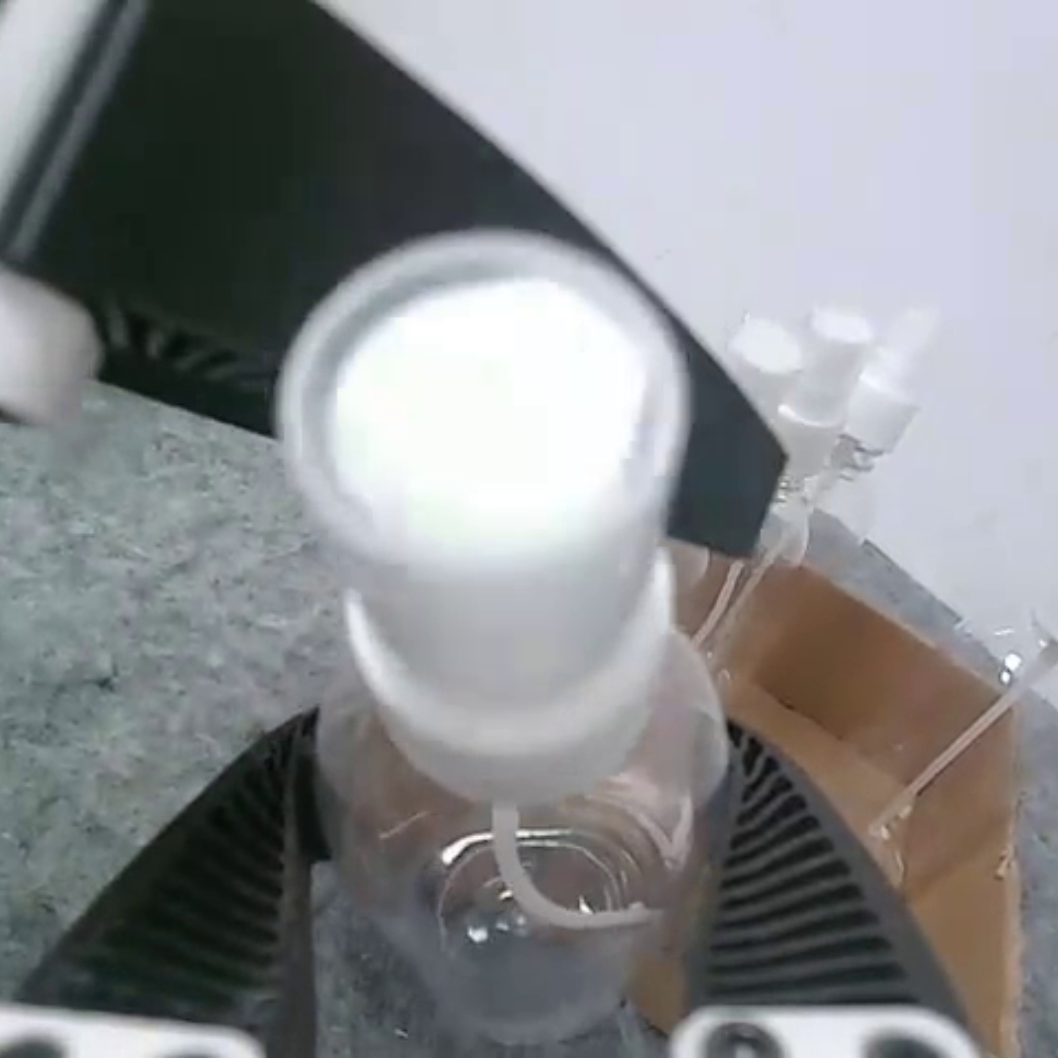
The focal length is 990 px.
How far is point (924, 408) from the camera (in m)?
0.465
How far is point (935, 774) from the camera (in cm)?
33.5
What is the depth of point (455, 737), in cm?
8.3
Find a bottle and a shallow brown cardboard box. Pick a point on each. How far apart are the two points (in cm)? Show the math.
Bottle: at (882, 408), depth ≈ 26.9 cm
Shallow brown cardboard box: at (825, 677), depth ≈ 34.3 cm
Gap across the image ≈ 8.4 cm
Depth gap = 34.3 - 26.9 = 7.4 cm
Straight-line distance = sqrt(gap across the image^2 + depth gap^2) = sqrt(8.4^2 + 7.4^2) = 11.2 cm
